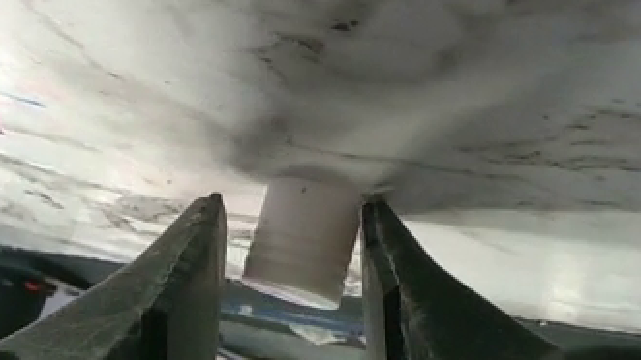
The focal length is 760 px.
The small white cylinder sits 10 mm from the gripper's fingertips.
